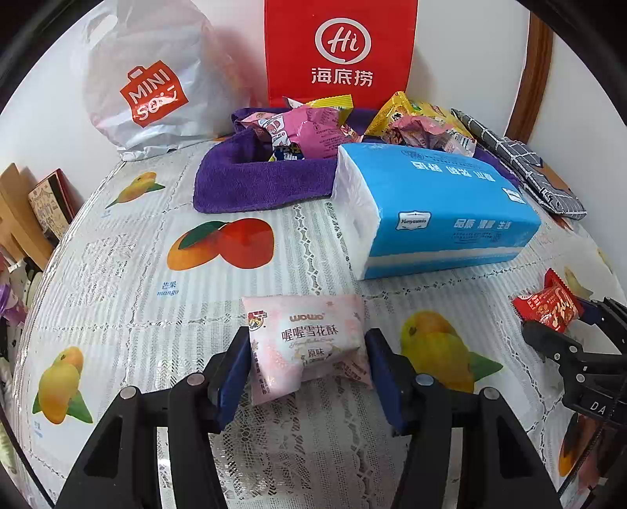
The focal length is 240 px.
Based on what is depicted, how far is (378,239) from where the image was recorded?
0.381 ft

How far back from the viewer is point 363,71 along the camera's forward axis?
0.265m

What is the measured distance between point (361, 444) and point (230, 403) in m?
0.061

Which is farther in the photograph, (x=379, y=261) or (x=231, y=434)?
(x=379, y=261)

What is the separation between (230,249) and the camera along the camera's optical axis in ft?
0.538

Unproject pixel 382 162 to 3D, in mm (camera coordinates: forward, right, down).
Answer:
(129, 44, -66)

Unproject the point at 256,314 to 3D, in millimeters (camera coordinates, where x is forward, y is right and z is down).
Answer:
(105, -23, 19)

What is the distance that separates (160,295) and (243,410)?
0.307 feet

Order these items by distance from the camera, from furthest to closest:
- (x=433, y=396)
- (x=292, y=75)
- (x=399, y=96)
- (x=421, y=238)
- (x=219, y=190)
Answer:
1. (x=292, y=75)
2. (x=399, y=96)
3. (x=219, y=190)
4. (x=421, y=238)
5. (x=433, y=396)

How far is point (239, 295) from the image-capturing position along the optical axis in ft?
0.461

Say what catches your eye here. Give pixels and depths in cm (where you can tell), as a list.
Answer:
- red paper bag [339,51]
- tabletop [129,274]: 14.8 cm
- purple towel [251,184]: 17.5 cm
- pink snowflake-crisp packet [306,345]: 9.4 cm

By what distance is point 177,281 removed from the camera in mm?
145

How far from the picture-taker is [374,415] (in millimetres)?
95

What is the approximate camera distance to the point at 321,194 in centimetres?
19.3

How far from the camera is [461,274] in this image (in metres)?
0.152

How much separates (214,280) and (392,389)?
12.2 cm

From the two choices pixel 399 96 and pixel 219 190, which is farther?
pixel 399 96

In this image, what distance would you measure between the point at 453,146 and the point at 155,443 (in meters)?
0.386
